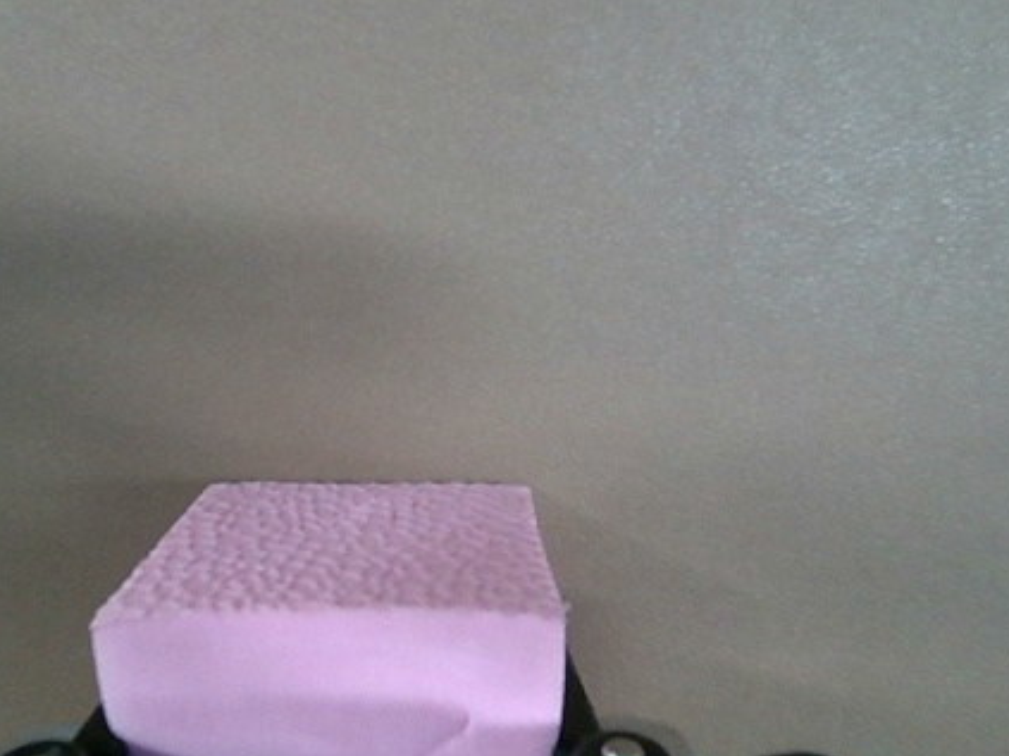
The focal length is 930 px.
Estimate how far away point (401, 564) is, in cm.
12.6
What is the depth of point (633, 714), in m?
0.18
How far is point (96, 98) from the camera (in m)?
0.17
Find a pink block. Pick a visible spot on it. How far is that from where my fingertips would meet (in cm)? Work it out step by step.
Where the fingertips would meet: pixel (357, 661), depth ≈ 16.4 cm
Pink block: pixel (330, 661), depth ≈ 11.2 cm
Forward = object depth - fingertip depth = 11.2 - 16.4 = -5.2 cm
Right of the fingertips ≈ 0.0 cm
Down from the fingertips ≈ -1.9 cm
Straight-line distance = sqrt(forward^2 + right^2 + down^2) = sqrt((-5.2)^2 + 0.0^2 + (-1.9)^2) = 5.5 cm
